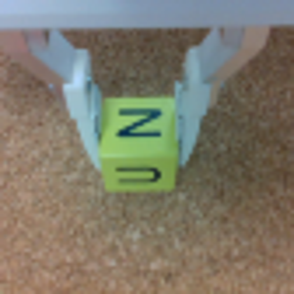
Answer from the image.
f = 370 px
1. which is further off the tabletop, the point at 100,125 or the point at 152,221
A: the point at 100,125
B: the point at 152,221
A: the point at 100,125
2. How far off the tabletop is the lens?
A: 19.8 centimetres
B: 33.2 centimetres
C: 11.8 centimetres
A: 19.8 centimetres
